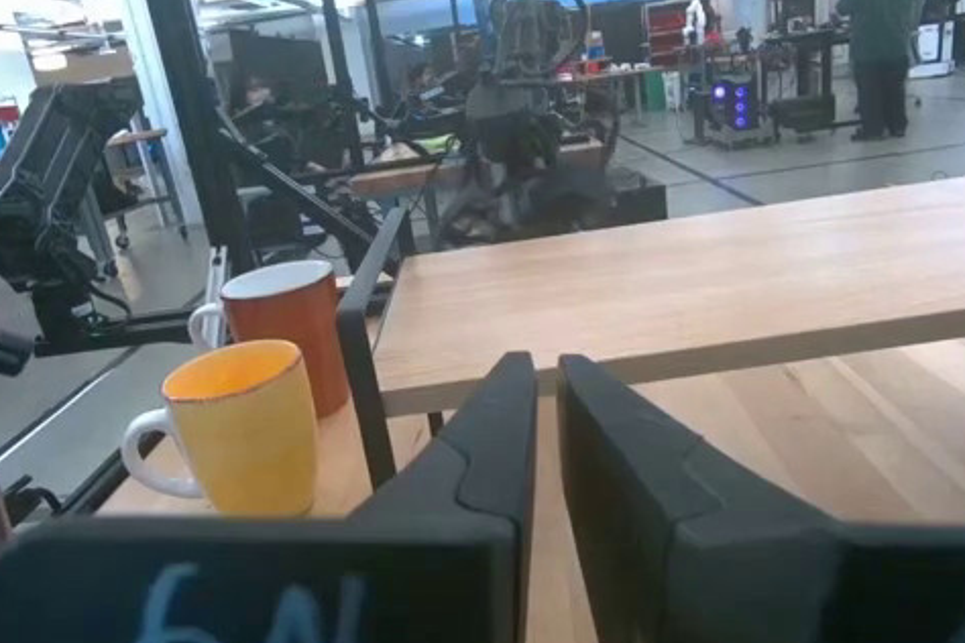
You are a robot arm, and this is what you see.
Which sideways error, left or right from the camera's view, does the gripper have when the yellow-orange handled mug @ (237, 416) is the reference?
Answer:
right
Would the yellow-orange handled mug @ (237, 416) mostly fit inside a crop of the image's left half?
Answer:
yes
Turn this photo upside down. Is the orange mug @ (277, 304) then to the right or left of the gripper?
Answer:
right
